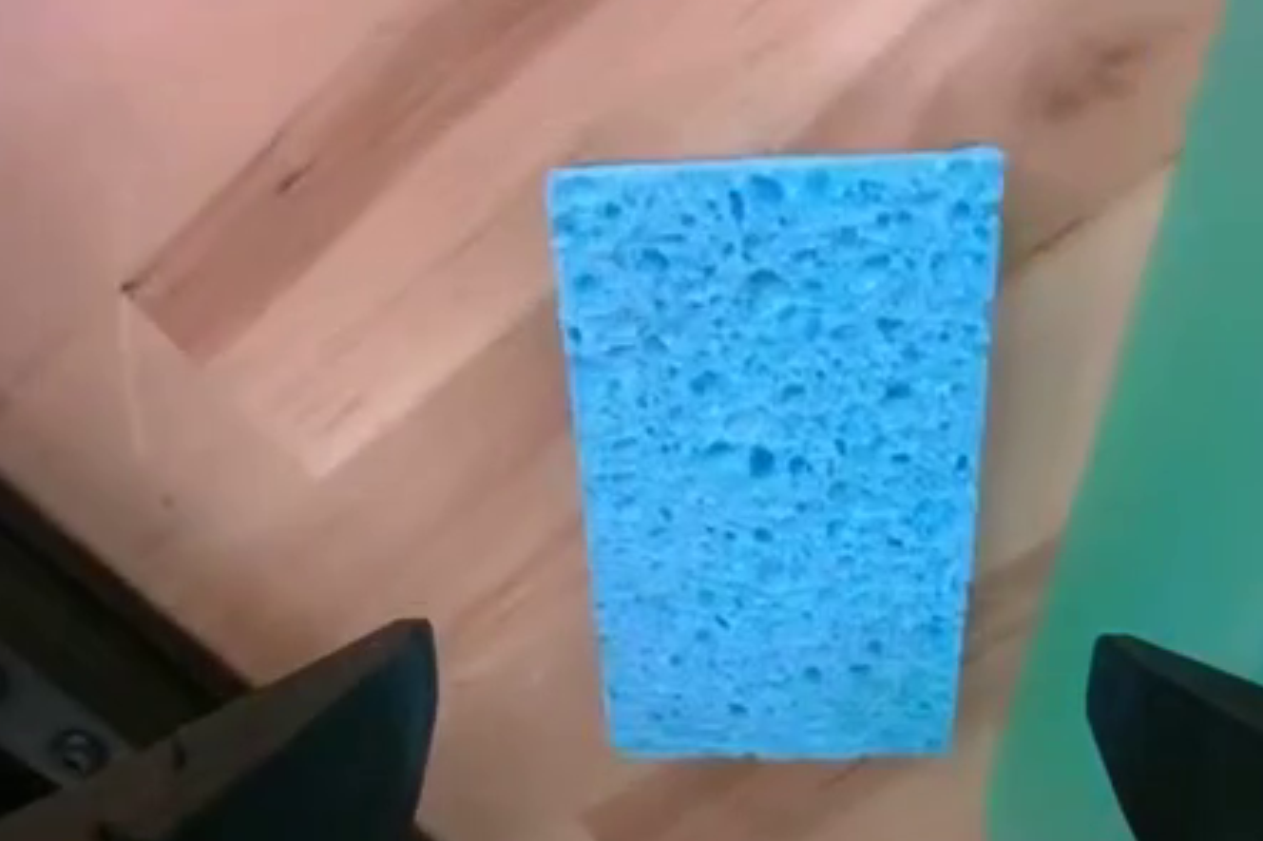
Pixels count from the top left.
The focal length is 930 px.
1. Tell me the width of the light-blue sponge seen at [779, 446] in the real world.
Roughly 6.1 centimeters.
